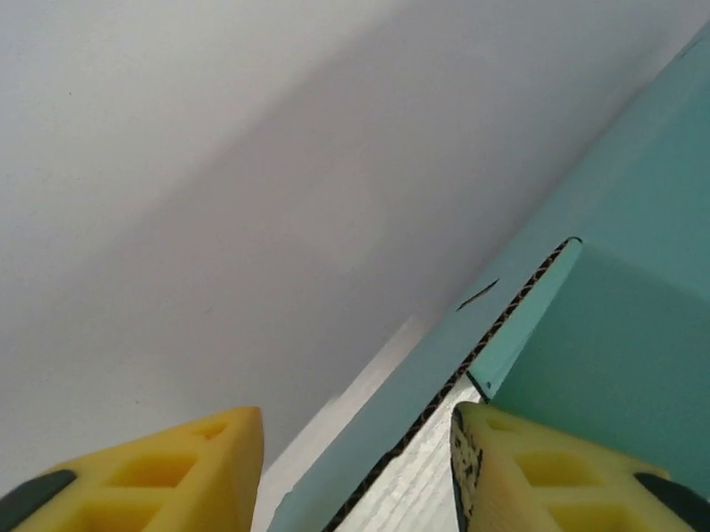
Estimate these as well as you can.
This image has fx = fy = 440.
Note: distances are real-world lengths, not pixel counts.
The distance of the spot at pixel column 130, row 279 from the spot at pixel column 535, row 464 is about 143 mm.
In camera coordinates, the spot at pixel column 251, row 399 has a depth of 164 mm.
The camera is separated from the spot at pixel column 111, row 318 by 154 mm.
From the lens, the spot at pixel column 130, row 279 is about 157 mm away.
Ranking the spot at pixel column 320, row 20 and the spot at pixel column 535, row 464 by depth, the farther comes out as the spot at pixel column 320, row 20.
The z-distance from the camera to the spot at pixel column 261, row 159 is 173 mm.
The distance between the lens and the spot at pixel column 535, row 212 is 204 mm.
